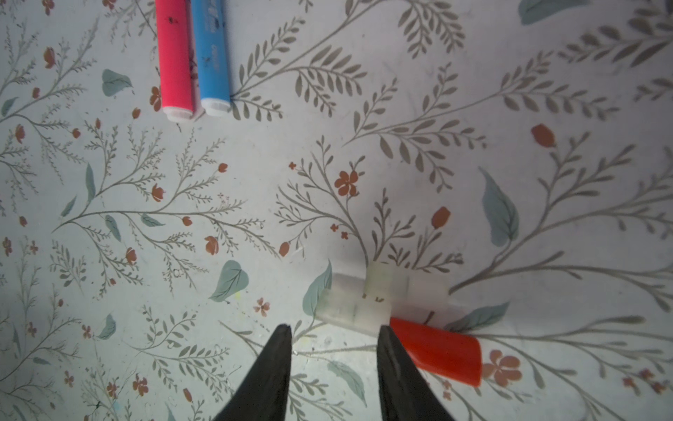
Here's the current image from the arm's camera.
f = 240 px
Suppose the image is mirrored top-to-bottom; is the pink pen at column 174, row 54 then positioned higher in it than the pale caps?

no

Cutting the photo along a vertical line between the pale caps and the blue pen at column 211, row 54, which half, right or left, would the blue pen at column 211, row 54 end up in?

left

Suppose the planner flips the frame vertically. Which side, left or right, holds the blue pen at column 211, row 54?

left

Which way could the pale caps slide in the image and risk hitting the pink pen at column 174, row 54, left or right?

left

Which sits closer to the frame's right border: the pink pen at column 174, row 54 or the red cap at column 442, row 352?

the red cap

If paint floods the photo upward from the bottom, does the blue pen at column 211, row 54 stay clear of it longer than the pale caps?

yes

